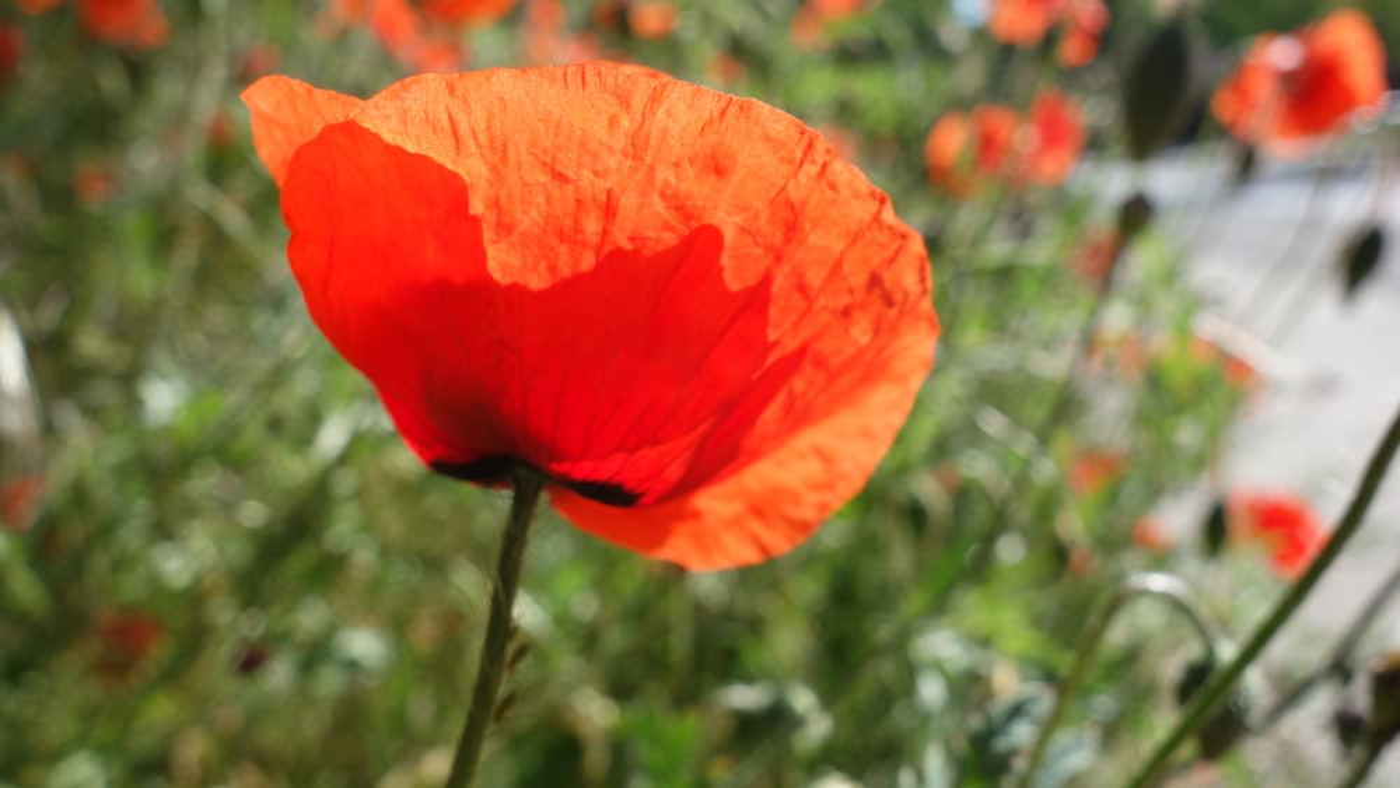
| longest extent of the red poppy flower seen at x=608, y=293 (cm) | 6.4 |
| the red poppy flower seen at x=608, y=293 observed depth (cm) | 17.5 |
